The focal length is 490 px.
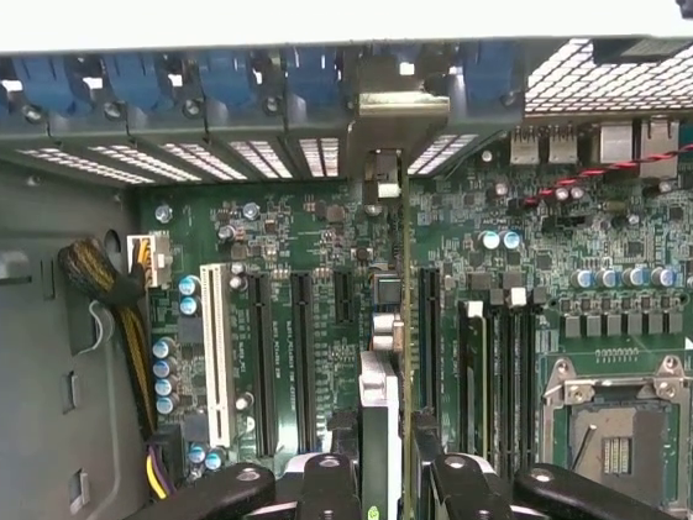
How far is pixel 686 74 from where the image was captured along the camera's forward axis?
15.8cm

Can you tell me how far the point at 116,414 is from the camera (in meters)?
0.216

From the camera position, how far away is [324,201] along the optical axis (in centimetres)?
23.8

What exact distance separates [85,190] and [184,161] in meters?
0.057

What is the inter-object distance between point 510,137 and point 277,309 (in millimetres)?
136

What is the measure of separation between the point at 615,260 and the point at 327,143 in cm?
17.0

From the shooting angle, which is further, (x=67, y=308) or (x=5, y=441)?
(x=67, y=308)

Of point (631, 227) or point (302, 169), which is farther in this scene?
point (631, 227)

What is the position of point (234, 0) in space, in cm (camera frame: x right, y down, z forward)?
(-1.9, -4.5, 8.5)

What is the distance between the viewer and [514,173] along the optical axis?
0.777 ft

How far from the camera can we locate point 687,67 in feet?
0.499

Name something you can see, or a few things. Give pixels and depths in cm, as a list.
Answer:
- gpu [379, 400]: 13.4 cm
- motherboard [293, 242]: 24.0 cm
- blue clips [226, 80]: 11.6 cm

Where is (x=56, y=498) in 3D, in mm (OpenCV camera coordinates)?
(-103, 85, 169)

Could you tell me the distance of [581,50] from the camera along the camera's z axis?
13.5cm

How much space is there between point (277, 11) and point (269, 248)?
0.160 metres

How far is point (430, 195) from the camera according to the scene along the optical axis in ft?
0.785

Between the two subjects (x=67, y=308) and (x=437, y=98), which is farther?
(x=67, y=308)

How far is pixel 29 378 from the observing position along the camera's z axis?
0.521ft
